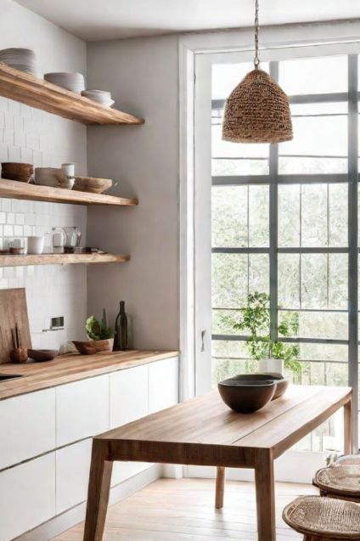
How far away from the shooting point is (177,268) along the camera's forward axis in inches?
220

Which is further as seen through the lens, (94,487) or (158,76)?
(158,76)

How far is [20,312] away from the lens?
15.7 ft

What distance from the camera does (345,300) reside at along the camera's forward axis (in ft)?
17.6

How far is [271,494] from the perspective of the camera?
9.39 ft

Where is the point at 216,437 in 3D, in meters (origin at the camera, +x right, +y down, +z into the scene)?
(0.14, 0.62, 3.07)

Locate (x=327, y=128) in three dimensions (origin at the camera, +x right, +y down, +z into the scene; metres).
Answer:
(0.95, -0.92, 5.42)

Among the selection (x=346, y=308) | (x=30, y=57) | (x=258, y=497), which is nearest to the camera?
(x=258, y=497)

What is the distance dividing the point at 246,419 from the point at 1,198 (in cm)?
200

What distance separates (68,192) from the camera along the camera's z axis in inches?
185

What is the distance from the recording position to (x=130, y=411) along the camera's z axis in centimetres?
494

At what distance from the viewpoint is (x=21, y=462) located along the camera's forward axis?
380 cm

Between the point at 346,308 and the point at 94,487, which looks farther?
the point at 346,308

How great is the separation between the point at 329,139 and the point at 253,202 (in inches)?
25.2

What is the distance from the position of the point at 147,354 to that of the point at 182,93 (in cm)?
175

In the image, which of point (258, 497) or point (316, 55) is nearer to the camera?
point (258, 497)

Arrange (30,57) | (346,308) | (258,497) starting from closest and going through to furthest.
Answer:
(258,497)
(30,57)
(346,308)

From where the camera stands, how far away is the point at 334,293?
5387mm

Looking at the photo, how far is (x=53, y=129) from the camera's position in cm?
528

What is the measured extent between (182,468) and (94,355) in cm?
104

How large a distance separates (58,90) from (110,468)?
90.5 inches

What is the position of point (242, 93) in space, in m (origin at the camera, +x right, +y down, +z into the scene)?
(0.29, -0.82, 3.90)

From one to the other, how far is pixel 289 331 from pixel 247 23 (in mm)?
2005
